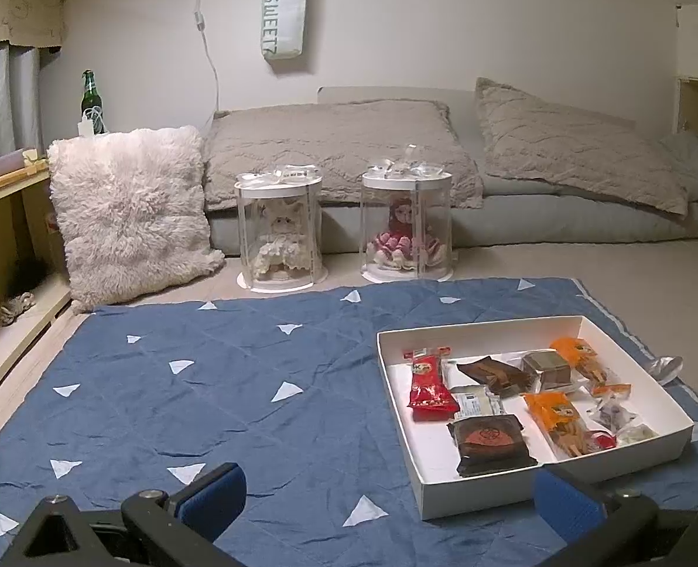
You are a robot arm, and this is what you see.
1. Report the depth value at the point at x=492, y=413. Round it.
about 18in
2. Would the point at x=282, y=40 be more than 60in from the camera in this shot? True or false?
false
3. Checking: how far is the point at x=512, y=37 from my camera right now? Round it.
about 49in
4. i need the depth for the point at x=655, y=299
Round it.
about 30in
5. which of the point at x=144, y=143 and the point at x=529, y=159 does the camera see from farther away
the point at x=529, y=159
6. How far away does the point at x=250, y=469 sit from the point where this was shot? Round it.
about 16in
